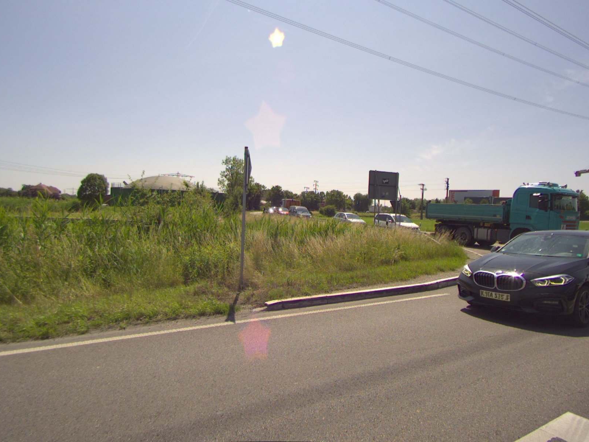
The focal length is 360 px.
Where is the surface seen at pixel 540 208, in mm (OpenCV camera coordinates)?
(12017, -586, 18403)

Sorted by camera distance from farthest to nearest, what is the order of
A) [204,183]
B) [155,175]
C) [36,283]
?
[204,183], [155,175], [36,283]

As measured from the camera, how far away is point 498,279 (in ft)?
24.6

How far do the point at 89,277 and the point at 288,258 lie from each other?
16.7ft

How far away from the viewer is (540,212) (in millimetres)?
18412

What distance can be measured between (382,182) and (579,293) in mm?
15932

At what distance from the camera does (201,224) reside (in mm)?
9831

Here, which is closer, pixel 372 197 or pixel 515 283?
pixel 515 283

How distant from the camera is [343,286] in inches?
298

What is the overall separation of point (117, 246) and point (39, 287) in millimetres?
1490

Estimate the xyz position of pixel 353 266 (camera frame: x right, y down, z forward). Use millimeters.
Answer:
(1652, 1236, 10373)

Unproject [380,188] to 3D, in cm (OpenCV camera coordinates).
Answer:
(506, -184, 2190)

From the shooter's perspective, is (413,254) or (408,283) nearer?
(408,283)

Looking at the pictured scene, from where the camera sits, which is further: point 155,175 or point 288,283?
point 155,175

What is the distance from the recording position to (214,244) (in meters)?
9.32

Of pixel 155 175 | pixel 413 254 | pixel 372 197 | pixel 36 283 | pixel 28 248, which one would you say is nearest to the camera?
pixel 36 283

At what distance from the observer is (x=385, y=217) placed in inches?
963

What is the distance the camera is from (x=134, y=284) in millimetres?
7036

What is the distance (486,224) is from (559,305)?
15.7 meters

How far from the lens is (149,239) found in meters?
7.99

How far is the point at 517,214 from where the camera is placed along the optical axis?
19313 millimetres

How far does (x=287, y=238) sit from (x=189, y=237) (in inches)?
115

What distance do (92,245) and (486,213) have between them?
1985 centimetres
